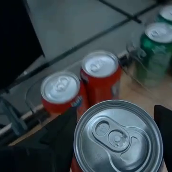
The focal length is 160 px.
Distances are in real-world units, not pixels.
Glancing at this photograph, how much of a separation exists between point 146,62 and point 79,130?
0.239m

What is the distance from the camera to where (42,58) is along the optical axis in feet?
5.639

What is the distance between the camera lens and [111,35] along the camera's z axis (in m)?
1.816

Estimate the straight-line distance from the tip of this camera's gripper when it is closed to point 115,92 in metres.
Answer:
0.146

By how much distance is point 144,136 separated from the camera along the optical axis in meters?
0.080

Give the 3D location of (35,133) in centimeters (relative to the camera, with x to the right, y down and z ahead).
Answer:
(-2.2, 2.1, 7.1)

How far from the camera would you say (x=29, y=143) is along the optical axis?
61mm

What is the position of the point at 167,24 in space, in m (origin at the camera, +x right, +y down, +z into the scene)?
(0.150, -0.112, 0.273)

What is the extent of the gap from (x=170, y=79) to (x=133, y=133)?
1.051 feet

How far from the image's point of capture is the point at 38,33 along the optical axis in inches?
78.70

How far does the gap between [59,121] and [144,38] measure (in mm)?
239

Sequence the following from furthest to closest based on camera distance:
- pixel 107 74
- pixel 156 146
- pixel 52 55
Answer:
1. pixel 52 55
2. pixel 107 74
3. pixel 156 146

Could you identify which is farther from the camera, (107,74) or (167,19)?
(167,19)

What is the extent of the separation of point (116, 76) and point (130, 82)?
0.470 ft

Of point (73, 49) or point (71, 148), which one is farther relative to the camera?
point (73, 49)

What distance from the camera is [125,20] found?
1.929 metres

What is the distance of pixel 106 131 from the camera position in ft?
0.281

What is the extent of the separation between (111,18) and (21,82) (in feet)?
4.415

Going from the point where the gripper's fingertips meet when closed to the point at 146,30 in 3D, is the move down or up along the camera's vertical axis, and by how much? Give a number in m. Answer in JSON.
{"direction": "up", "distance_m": 0.118}

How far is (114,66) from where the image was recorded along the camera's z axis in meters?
0.231

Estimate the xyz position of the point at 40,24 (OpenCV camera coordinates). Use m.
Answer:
(-0.598, -0.817, 2.103)

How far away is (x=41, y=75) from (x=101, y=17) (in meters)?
1.111

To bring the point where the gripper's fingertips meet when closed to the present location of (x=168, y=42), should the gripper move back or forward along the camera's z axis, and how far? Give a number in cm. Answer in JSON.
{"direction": "forward", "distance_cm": 13.8}

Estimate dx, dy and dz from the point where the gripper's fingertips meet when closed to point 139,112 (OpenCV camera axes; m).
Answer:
(0.014, -0.004, -0.020)

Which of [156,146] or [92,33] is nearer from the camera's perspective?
[156,146]

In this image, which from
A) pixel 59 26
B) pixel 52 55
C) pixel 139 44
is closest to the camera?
pixel 139 44

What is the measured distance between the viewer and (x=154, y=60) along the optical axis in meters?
0.274
